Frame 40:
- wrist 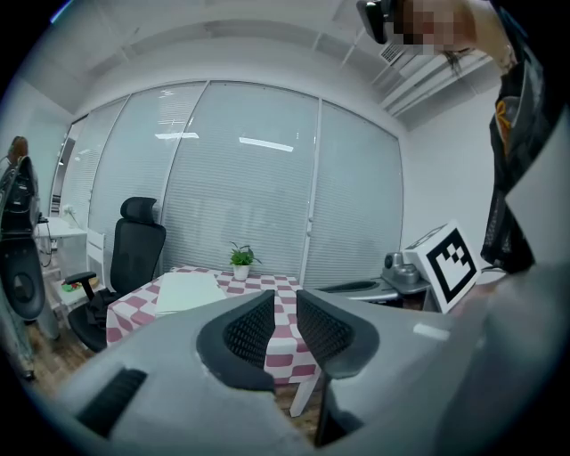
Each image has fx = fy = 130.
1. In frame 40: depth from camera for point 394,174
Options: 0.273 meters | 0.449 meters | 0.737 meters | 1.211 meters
1.211 meters
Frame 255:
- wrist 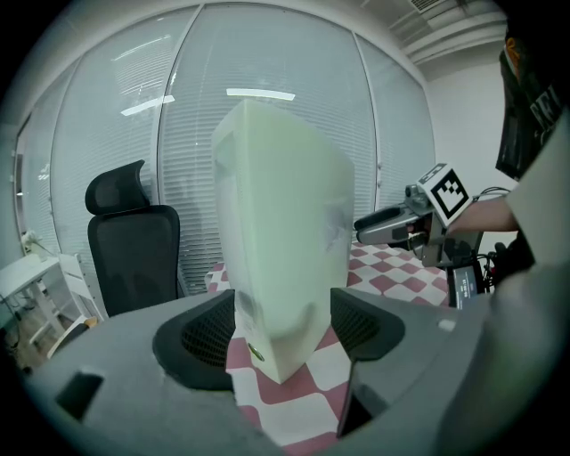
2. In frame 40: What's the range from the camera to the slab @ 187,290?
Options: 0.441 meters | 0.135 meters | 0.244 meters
0.441 meters
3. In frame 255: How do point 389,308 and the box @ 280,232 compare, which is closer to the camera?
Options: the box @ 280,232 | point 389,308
point 389,308
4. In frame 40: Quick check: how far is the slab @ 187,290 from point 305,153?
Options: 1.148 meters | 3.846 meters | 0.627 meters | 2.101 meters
1.148 meters
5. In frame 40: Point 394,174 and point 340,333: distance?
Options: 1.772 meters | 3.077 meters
1.772 meters
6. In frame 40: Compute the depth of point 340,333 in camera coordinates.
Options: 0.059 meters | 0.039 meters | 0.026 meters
0.059 meters
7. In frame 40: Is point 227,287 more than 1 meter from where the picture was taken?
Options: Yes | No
No
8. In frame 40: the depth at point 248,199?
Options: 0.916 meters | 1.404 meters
0.916 meters
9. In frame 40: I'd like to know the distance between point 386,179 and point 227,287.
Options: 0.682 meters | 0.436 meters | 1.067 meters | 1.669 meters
1.669 meters
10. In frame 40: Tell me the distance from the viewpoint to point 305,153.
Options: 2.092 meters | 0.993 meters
0.993 meters
